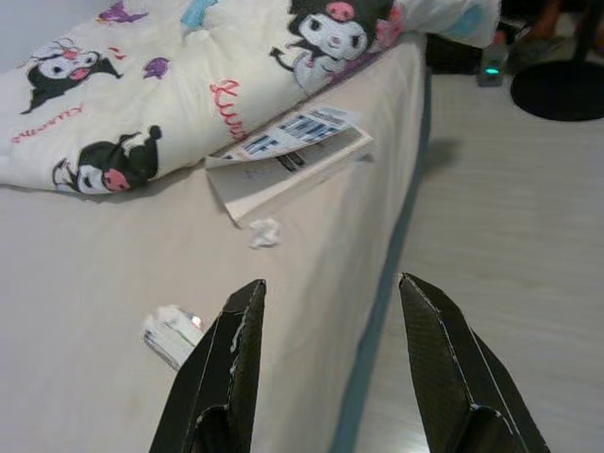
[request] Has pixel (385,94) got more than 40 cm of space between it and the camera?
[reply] Yes.
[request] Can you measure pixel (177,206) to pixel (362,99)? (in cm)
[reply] 31.0 cm.
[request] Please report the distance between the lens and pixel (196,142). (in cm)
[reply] 54.1 cm.
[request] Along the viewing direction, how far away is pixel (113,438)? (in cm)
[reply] 35.0 cm.
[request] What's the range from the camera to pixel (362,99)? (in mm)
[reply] 576 mm.
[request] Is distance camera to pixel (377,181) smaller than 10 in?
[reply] No.
